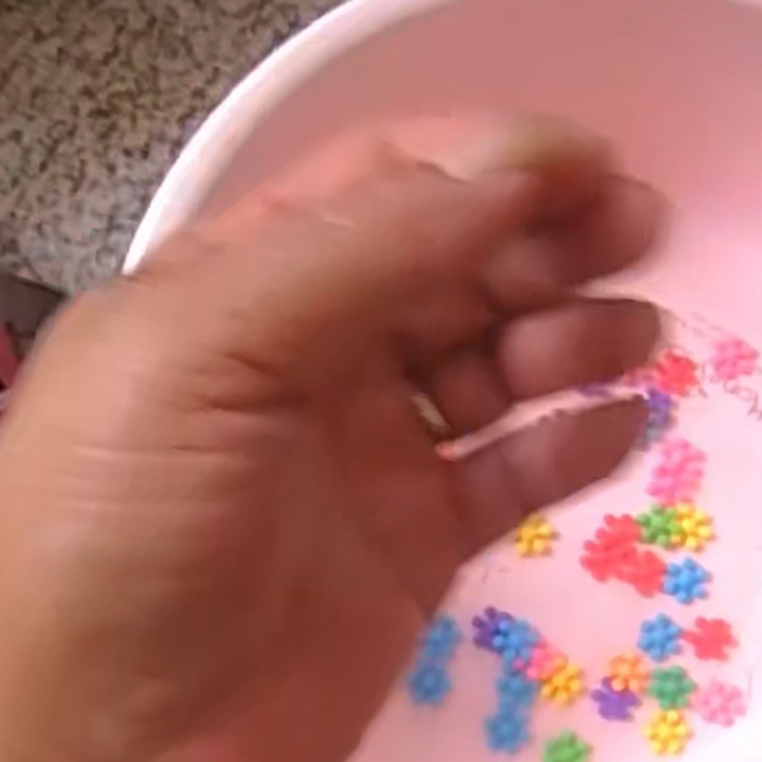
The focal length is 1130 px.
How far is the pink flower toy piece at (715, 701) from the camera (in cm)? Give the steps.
Endpoints: (692, 703), (746, 703)
Physical span ≈ 3.2 cm
Apparent span = 746 − 692 = 54 px
Distance = focal length × physical span ÷ apparent span = 1130 × 3.2 ÷ 54 = 67.0 cm
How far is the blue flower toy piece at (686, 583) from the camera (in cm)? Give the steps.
Endpoints: (663, 581), (710, 581)
Physical span ≈ 2.9 cm
Apparent span = 710 − 663 = 47 px
Distance = focal length × physical span ÷ apparent span = 1130 × 2.9 ÷ 47 = 69.7 cm
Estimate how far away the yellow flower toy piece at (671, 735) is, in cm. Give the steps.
Endpoints: (645, 731), (691, 731)
Physical span ≈ 2.8 cm
Apparent span = 691 − 645 = 46 px
Distance = focal length × physical span ÷ apparent span = 1130 × 2.8 ÷ 46 = 68.8 cm
